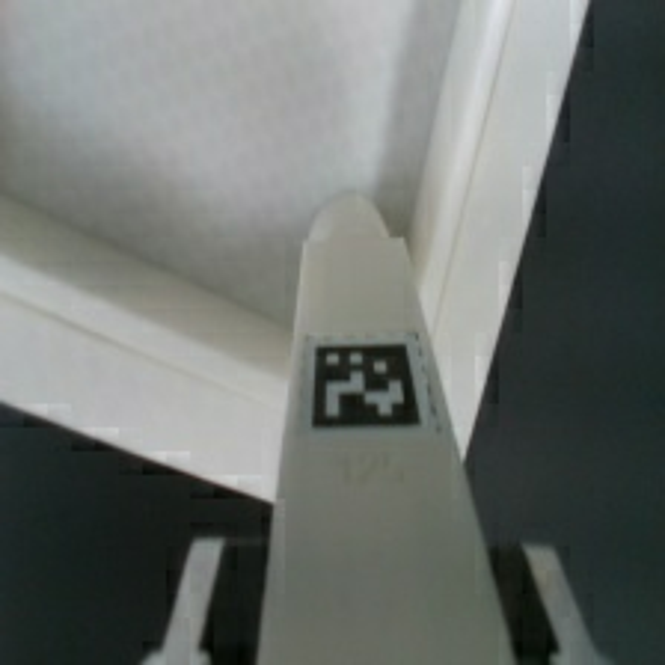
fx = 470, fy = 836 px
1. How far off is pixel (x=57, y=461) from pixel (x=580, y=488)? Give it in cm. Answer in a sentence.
Going straight from pixel (x=580, y=488) to pixel (x=57, y=461) covers 22 cm.
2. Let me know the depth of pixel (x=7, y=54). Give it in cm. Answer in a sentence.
From the lens, pixel (x=7, y=54) is about 15 cm away.
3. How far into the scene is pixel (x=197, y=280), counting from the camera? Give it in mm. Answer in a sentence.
The estimated depth of pixel (x=197, y=280) from the camera is 174 mm.
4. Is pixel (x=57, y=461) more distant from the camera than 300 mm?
No.
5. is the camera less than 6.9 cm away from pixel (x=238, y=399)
No.
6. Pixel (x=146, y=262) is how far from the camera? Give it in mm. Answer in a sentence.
The distance from the camera to pixel (x=146, y=262) is 171 mm.
